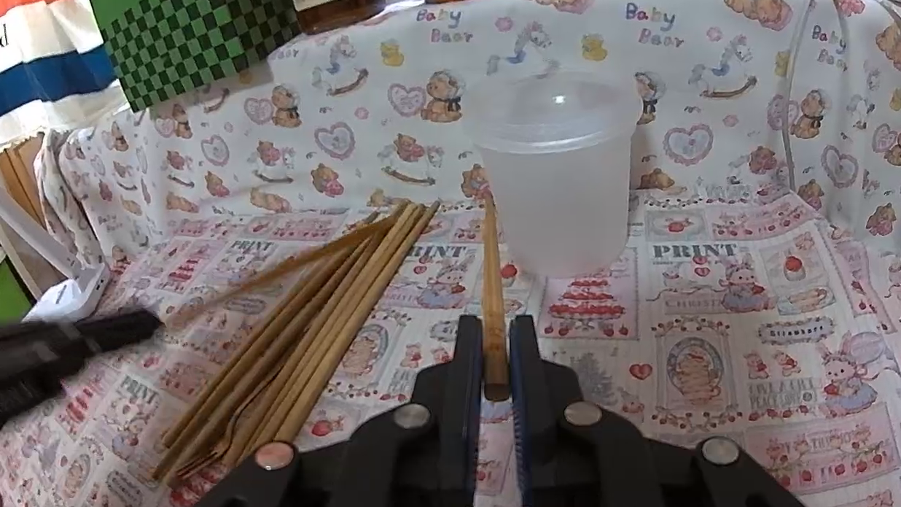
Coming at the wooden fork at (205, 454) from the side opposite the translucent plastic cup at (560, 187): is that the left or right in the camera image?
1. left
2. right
1.
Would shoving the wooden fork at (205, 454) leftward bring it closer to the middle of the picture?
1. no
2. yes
1.
